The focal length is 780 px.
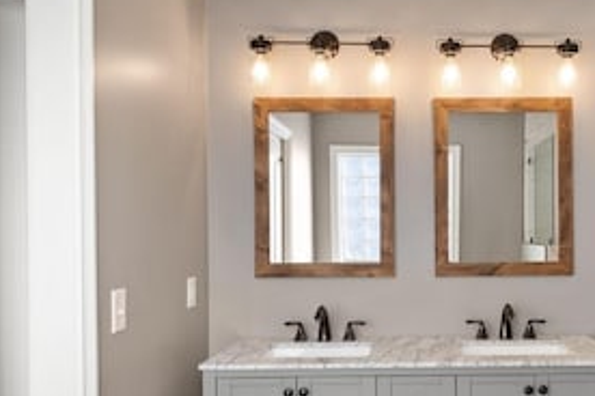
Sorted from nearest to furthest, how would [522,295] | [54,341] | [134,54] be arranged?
[54,341] → [134,54] → [522,295]

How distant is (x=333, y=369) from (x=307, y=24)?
4.85ft

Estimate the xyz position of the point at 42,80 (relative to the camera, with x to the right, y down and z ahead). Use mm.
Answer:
(-649, -303, 2183)

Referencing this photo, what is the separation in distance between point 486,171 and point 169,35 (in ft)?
4.42

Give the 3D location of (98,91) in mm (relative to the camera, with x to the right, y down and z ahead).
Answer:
(-535, -292, 2289)

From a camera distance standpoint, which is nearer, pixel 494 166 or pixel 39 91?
pixel 39 91

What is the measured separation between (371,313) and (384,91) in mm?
937

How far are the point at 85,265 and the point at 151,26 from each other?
0.96 m

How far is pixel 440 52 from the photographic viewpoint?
3233 millimetres

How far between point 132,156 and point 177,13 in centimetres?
74

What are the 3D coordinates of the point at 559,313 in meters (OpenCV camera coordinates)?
(1.10, 0.48, 3.14)

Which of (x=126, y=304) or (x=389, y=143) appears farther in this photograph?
(x=389, y=143)

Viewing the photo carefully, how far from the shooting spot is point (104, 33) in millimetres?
2351

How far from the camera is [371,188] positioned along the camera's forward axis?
328 centimetres

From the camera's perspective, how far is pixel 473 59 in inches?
128

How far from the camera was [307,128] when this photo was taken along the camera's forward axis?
3.34 m

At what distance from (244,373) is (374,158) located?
1076 mm

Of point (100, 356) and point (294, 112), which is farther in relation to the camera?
point (294, 112)

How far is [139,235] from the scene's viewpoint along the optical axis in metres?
2.59

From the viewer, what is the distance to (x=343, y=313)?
3.29m

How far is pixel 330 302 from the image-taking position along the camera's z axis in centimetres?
330

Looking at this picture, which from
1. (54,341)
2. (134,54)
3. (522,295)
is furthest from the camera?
(522,295)

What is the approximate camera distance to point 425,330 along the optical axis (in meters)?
3.24
